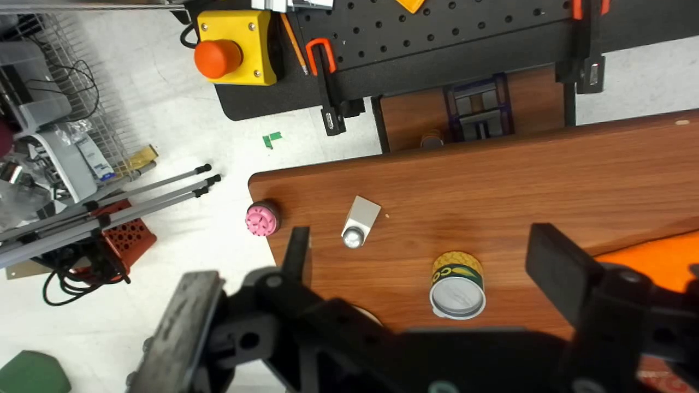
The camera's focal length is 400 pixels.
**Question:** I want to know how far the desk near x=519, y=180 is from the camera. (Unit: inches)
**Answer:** 18.5 inches

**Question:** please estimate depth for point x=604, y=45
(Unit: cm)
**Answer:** 39.8 centimetres

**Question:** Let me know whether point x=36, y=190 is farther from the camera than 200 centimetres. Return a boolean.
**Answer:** false

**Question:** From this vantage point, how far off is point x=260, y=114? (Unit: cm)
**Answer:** 52.7 centimetres

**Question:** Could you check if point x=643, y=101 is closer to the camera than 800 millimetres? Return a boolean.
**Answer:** false

